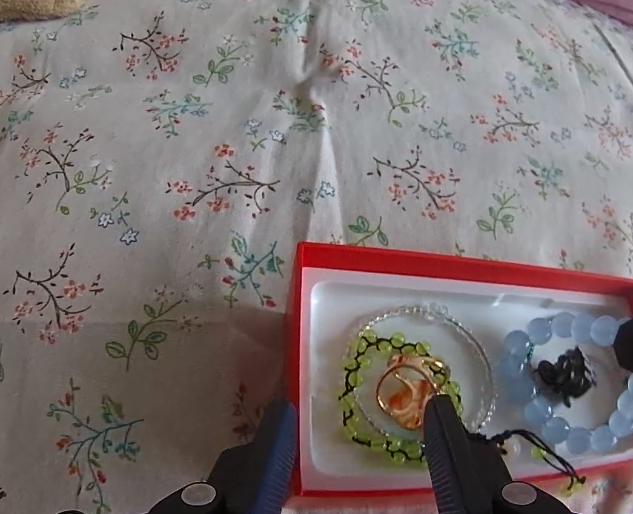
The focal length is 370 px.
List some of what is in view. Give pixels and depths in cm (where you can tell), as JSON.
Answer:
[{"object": "green bracelet", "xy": [394, 393]}, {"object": "red box", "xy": [303, 488], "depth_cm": 12.5}, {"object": "pale blue bead bracelet", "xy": [577, 441]}, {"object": "bed", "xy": [364, 121], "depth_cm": 28.3}]

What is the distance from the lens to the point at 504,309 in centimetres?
18.7

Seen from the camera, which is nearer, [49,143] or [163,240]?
[163,240]

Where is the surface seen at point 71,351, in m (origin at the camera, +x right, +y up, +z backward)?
(-0.115, -0.041, -0.181)

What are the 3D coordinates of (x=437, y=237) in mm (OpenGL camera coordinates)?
(68, 11, -246)

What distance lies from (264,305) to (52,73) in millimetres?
265

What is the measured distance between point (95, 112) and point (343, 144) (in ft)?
0.554

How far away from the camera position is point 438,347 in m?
0.175

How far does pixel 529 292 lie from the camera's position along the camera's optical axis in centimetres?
18.8

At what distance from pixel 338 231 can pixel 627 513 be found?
22.6 centimetres

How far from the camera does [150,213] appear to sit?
0.739ft

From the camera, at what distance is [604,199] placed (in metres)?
0.281

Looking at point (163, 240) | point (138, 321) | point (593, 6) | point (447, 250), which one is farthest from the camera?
point (593, 6)

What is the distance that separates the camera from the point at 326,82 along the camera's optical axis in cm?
29.1

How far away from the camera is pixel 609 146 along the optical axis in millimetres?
315

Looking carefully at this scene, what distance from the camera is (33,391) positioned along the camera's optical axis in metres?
0.169

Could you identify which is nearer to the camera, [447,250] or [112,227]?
[112,227]

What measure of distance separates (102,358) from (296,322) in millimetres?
97
